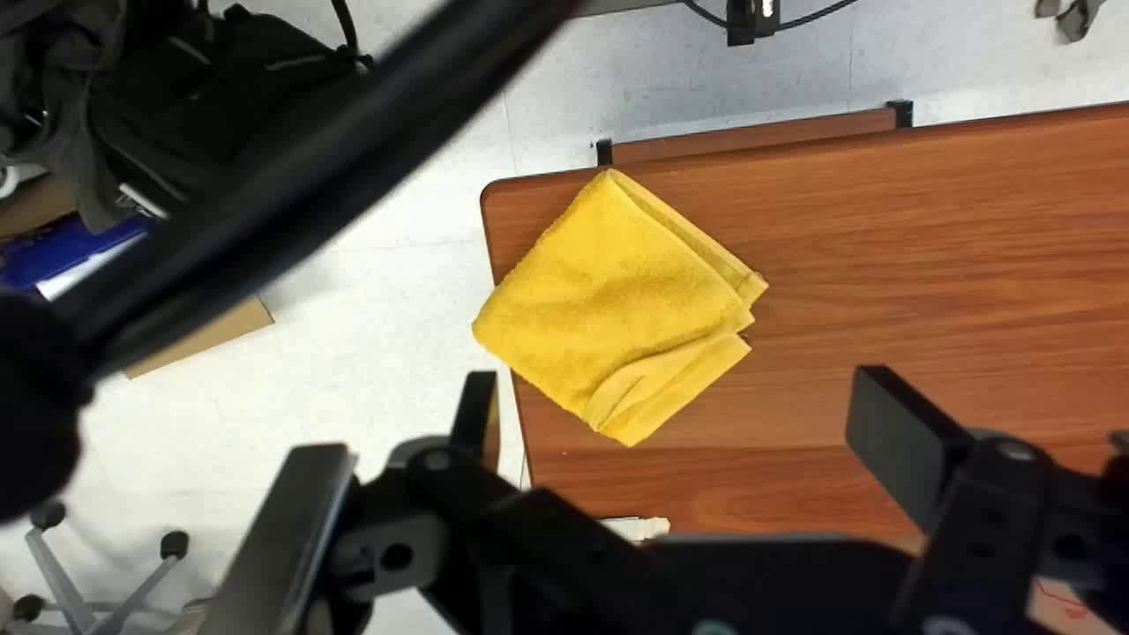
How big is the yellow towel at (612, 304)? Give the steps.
Real size ~ 16.9 cm
Opposite edges: (535, 245), (713, 381)
Apparent size = sqrt((713 - 535)**2 + (381 - 245)**2) = 224 px
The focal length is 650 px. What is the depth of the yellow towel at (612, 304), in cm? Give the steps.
Distance from the camera = focal length * real size / apparent size = 650 * 16.9 / 224 = 49.0 cm
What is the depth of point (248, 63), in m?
0.997
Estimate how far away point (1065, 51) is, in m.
0.994
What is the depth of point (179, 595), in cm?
177.7
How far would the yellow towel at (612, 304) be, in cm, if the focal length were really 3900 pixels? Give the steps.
Distance from the camera = focal length * real size / apparent size = 3900 * 16.9 / 224 = 294.2 cm
